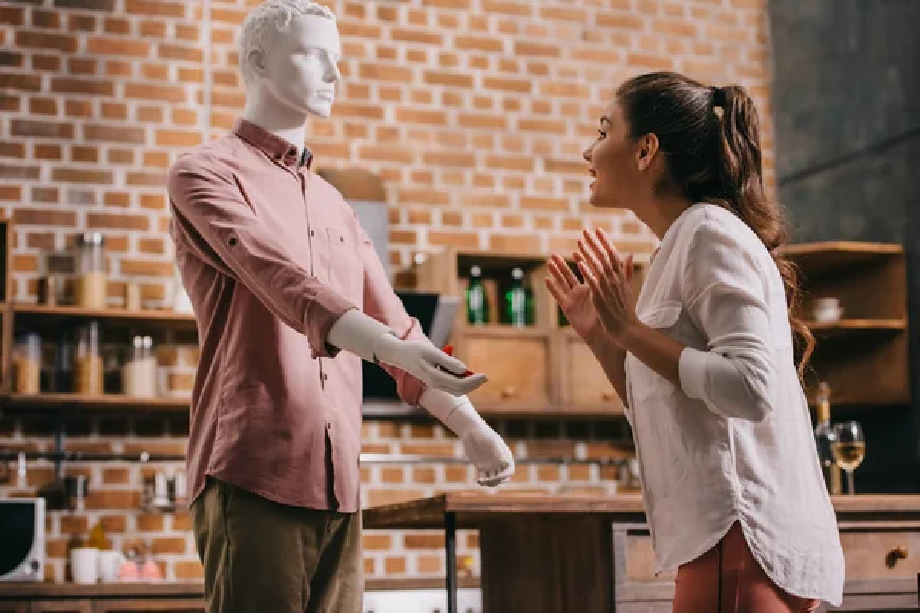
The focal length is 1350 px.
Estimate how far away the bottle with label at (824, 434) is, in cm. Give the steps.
Opposite edges: (818, 382), (832, 494)
Real span ~ 28.2 cm
Span in the image = sqrt((832 - 818)**2 + (494 - 382)**2) = 113 px
Depth = focal length * real span / span in the image = 1350 * 28.2 / 113 = 336.9 cm
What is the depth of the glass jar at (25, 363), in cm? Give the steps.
Opposite edges: (28, 332), (28, 395)
Real span ~ 21.1 cm
Span in the image = 395 - 332 = 63 px
Depth = focal length * real span / span in the image = 1350 * 21.1 / 63 = 452.1 cm
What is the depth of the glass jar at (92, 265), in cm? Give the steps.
Opposite edges: (90, 231), (90, 308)
Real span ~ 26.8 cm
Span in the image = 308 - 231 = 77 px
Depth = focal length * real span / span in the image = 1350 * 26.8 / 77 = 469.9 cm
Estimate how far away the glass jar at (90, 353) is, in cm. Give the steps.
Opposite edges: (89, 322), (88, 396)
Real span ~ 25.4 cm
Span in the image = sqrt((89 - 88)**2 + (396 - 322)**2) = 74 px
Depth = focal length * real span / span in the image = 1350 * 25.4 / 74 = 463.4 cm
